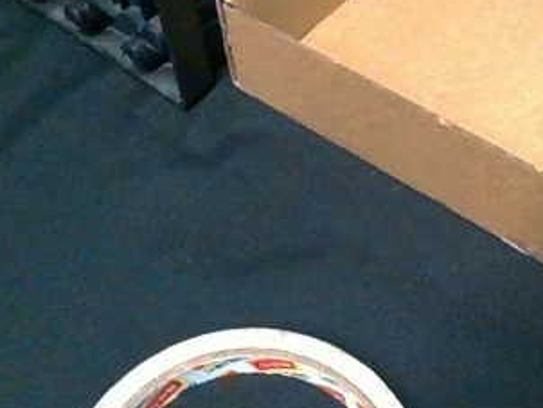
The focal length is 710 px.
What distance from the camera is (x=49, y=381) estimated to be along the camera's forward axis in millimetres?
202

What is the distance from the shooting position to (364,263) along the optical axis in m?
0.214

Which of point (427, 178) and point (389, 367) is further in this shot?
point (427, 178)

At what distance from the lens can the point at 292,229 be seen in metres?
0.224

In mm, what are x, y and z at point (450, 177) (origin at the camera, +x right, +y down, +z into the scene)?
(54, -8, 211)

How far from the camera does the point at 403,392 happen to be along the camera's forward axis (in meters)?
0.188

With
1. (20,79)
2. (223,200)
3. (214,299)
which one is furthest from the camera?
(20,79)

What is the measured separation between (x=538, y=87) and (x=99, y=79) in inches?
6.31

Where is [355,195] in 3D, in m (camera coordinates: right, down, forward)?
(0.027, -0.003, 0.229)

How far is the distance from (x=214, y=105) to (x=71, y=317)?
0.296ft

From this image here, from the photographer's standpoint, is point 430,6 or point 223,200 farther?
point 430,6

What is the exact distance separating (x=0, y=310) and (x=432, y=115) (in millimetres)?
138

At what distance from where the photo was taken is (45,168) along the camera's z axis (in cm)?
24.9

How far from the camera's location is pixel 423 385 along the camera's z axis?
188mm

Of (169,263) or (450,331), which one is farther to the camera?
(169,263)

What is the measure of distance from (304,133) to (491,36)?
0.086 metres

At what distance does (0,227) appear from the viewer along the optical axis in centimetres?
23.6

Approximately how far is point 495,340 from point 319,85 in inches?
3.79

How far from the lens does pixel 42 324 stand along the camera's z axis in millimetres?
213

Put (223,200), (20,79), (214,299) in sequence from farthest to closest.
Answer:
1. (20,79)
2. (223,200)
3. (214,299)

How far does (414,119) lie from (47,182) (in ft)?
0.403

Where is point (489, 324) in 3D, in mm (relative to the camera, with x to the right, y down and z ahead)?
(63, 35, 196)

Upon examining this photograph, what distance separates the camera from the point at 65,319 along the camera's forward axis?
0.214m
